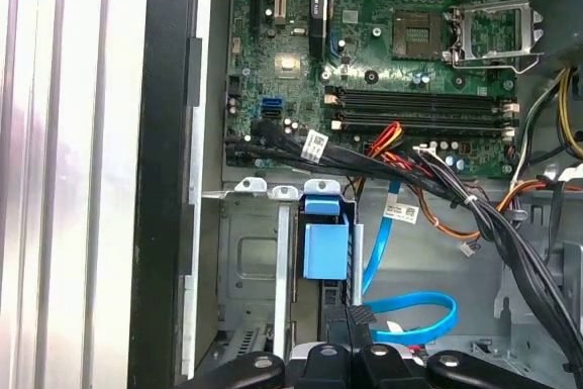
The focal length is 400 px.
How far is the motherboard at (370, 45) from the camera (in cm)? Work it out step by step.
Physical span ≈ 23.7 cm
Endpoints: (229, 40), (506, 50)
Span in pixels = √((506 − 229)² + (50 − 40)²) = 277 px
Distance from the camera = focal length × physical span ÷ span in pixels = 400 × 23.7 ÷ 277 = 34.2 cm
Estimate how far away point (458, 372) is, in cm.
10.9
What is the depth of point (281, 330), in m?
0.193
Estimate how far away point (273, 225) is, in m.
0.349
